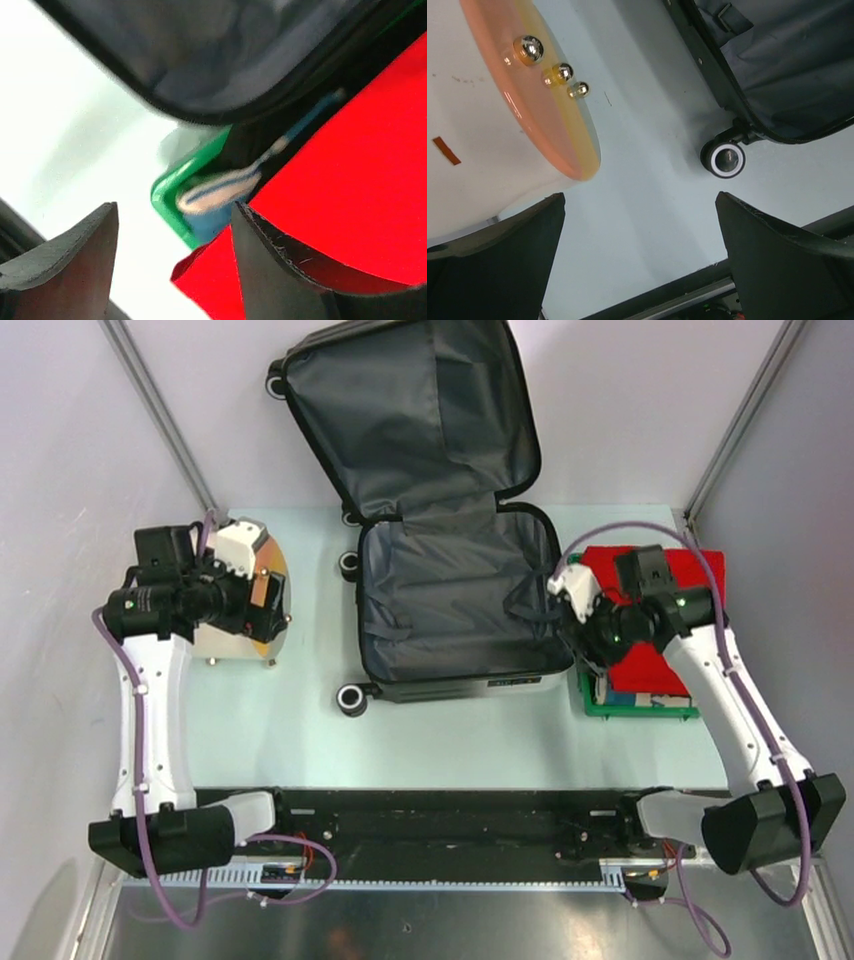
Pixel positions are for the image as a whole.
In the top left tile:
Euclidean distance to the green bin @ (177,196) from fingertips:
12.6 cm
